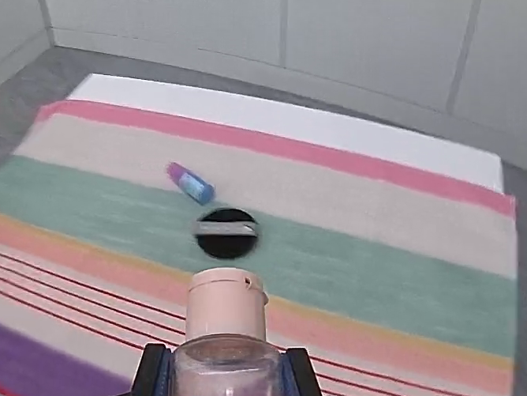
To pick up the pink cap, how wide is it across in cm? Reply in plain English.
About 1.9 cm across.
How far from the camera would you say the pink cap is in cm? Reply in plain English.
Approximately 11.6 cm.
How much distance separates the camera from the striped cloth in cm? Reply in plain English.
Approximately 41.1 cm.
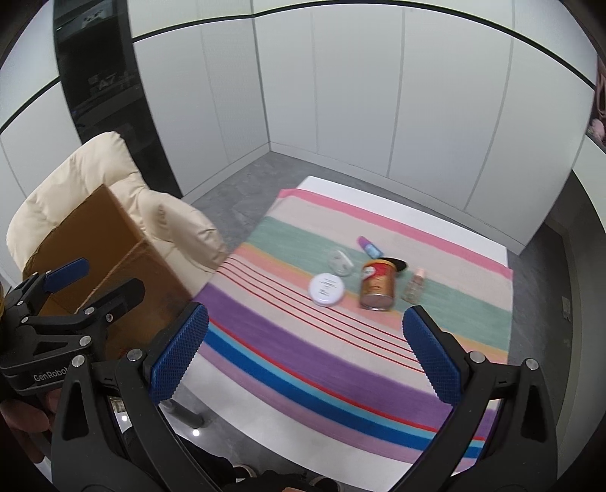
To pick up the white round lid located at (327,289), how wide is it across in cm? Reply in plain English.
About 5.7 cm across.
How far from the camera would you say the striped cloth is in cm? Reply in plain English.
Approximately 28.9 cm.
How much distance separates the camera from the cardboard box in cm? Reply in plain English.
Approximately 42.5 cm.
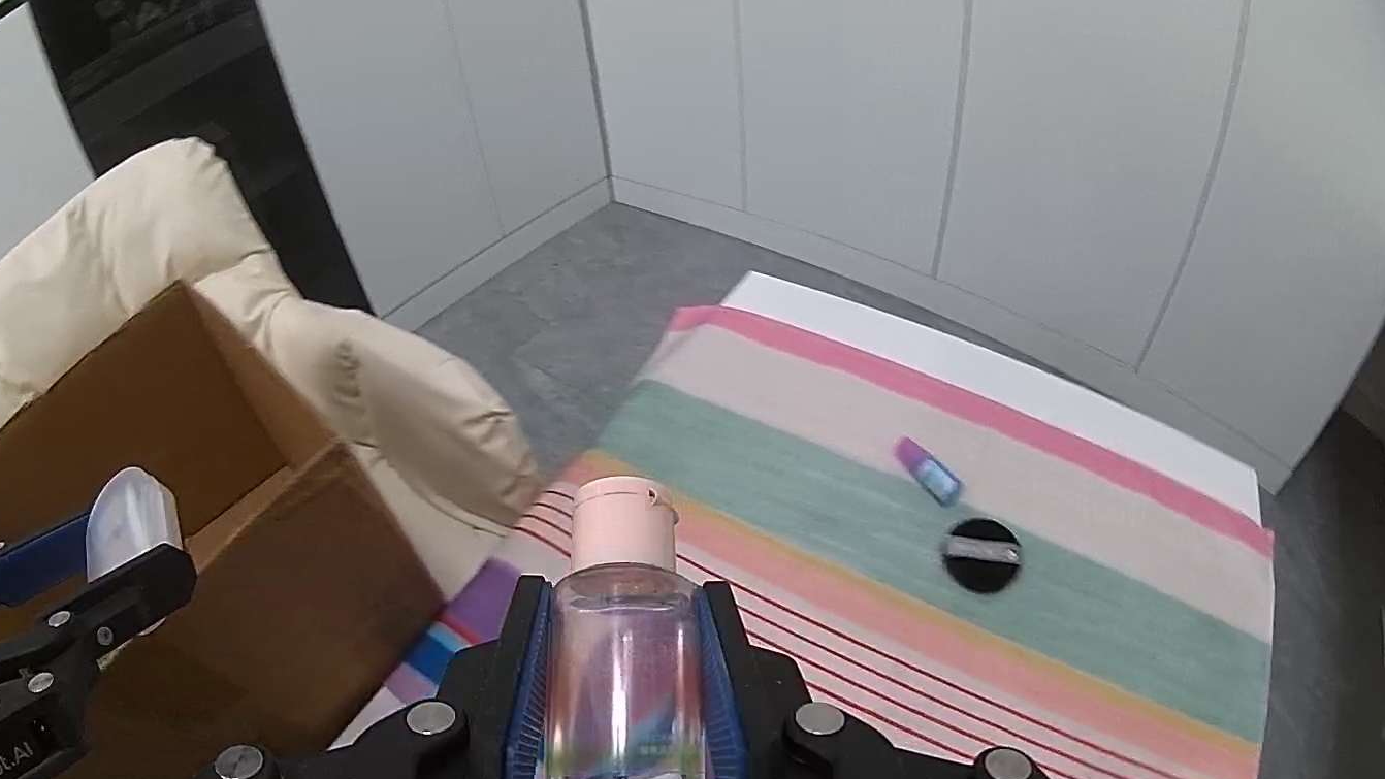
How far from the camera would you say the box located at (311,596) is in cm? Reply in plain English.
Approximately 28.8 cm.
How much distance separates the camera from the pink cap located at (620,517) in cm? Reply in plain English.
Approximately 11.5 cm.
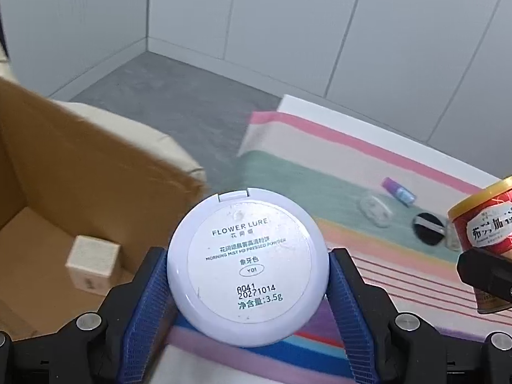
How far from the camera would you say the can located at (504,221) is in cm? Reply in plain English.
Approximately 12.9 cm.
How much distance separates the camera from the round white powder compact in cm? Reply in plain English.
Approximately 11.1 cm.
